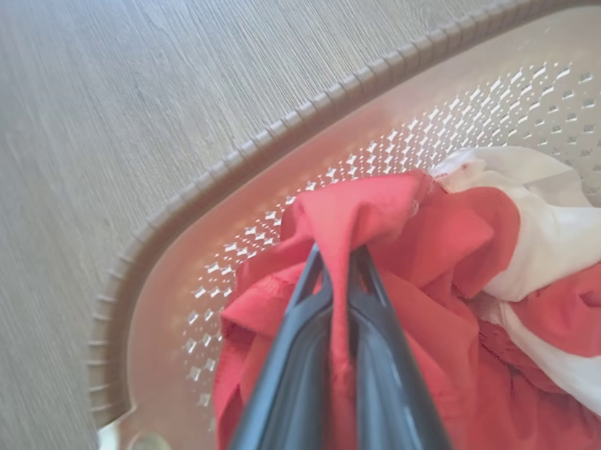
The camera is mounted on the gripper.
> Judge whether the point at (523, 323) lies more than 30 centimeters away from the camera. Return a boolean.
False
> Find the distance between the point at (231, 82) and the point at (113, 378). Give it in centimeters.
Around 25.0 centimeters.
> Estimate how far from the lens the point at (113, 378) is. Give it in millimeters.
It's 147 millimeters away.
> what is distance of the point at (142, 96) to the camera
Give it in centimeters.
It's about 32.5 centimeters away.
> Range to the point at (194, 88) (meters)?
Somewhere near 0.319 meters.
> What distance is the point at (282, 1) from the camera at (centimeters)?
Around 31.9 centimeters.
